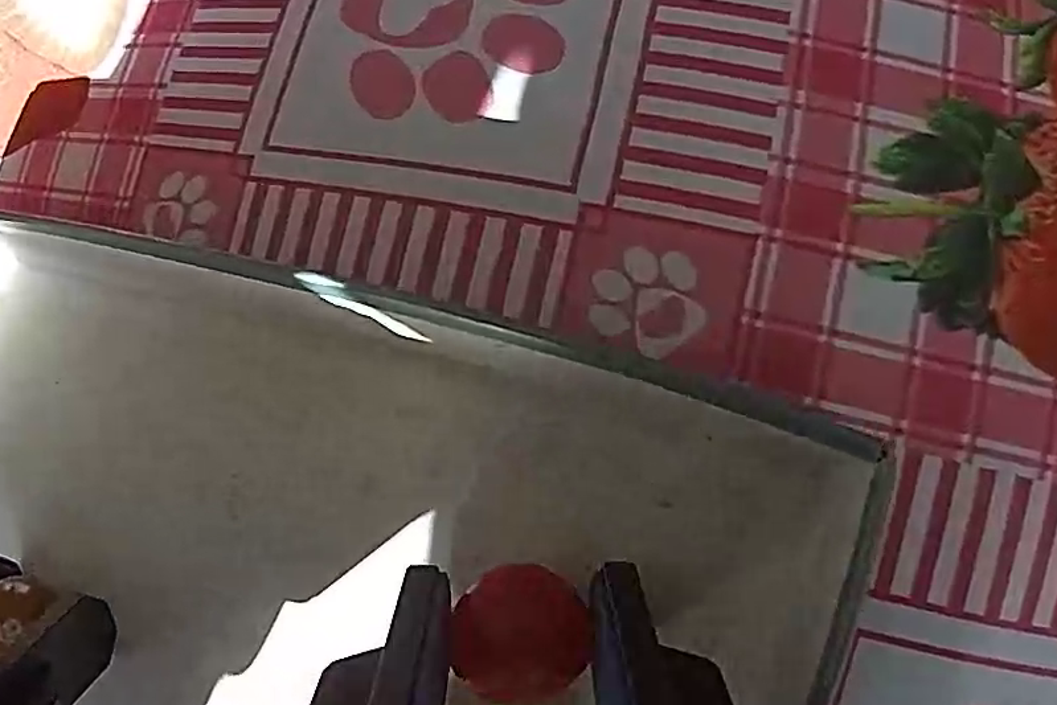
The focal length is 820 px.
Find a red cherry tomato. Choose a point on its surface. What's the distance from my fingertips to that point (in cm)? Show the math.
Where the fingertips would meet: pixel (521, 611), depth ≈ 12.9 cm
Red cherry tomato: pixel (523, 627), depth ≈ 11.2 cm
Ahead = object depth - fingertip depth = 11.2 - 12.9 = -1.7 cm
Right of the fingertips ≈ 0.0 cm
Down from the fingertips ≈ -0.2 cm
Straight-line distance = √(ahead² + right² + down²) = √((-1.7)² + 0.0² + (-0.2)²) = 1.7 cm
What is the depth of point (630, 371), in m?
0.103
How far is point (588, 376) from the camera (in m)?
0.109
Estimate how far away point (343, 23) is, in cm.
15.4
